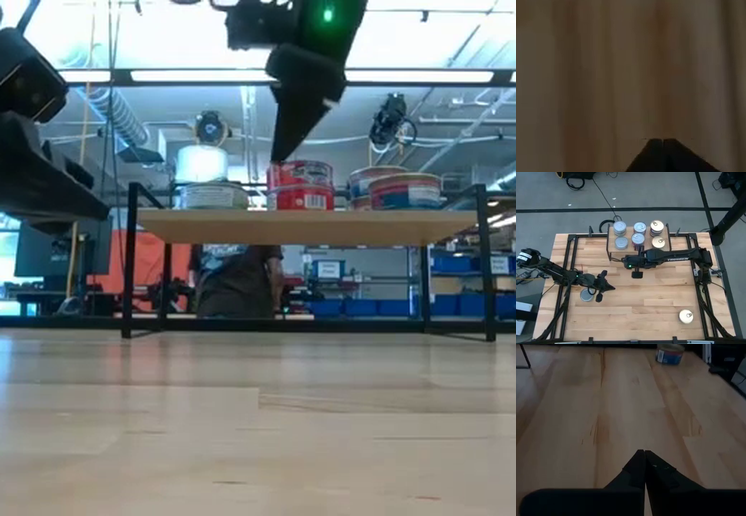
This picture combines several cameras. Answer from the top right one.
distance from camera to pixel x=649, y=0? In m, please. Just the number.

0.326

Is the distance from the camera to pixel x=741, y=29 smaller than the distance from the camera to pixel x=687, y=163? (Y/N)

N

Need depth of pixel x=621, y=66 from the camera. In m, please. Just the number.

0.306

Need to know if pixel x=689, y=90 is further from the camera than pixel x=582, y=83. (Y/N)

Y

For this image, determine the depth of pixel x=612, y=8. In m, please. Just the number.

0.306

If I drew a straight line from pixel x=649, y=0 to pixel x=582, y=83, how long would it be? In m, please. Just the number.

0.117

